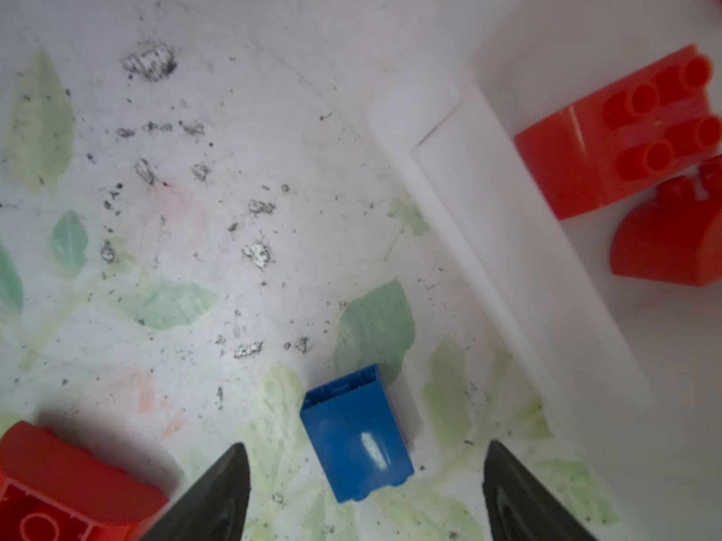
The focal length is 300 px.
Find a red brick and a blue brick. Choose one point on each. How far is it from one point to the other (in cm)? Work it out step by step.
Red brick: at (58, 486), depth ~ 11.3 cm
Blue brick: at (358, 433), depth ~ 11.7 cm
Gap in the image plane ~ 11.3 cm
Depth gap = 11.7 - 11.3 = 0.4 cm
Total distance = sqrt(gap in the image plane**2 + depth gap**2) = sqrt(11.3**2 + 0.4**2) = 11.3 cm
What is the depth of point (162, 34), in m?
0.11
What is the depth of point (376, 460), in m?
0.12
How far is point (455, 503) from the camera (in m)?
0.14
